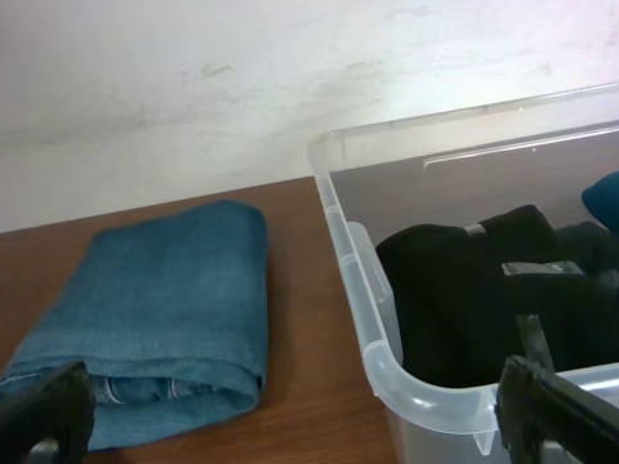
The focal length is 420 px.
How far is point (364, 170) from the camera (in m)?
0.368
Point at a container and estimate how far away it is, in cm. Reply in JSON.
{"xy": [445, 168], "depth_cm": 36.9}
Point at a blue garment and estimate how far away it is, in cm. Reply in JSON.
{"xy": [156, 316], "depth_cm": 31.7}
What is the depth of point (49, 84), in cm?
54.4
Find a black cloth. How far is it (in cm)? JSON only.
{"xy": [459, 302], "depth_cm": 24.8}
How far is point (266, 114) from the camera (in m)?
0.583
